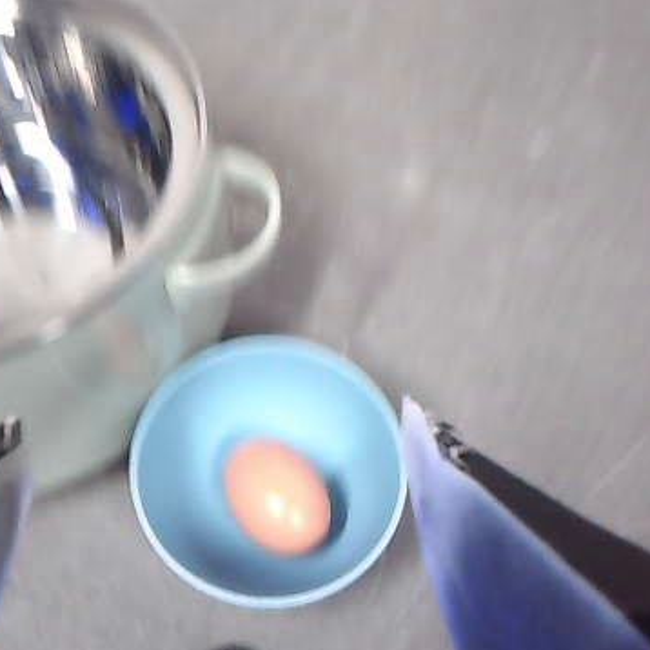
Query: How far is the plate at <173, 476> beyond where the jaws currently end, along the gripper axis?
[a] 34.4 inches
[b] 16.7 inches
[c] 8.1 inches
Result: c
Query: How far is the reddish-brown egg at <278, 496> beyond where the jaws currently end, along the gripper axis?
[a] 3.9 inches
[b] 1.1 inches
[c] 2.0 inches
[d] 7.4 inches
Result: d
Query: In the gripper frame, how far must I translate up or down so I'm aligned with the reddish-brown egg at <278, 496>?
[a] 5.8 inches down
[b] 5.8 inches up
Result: a
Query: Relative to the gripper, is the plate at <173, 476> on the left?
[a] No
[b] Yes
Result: b
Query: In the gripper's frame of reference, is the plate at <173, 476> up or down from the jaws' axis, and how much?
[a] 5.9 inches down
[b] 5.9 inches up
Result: a
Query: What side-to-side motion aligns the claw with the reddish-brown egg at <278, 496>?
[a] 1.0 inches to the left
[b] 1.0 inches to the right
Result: b
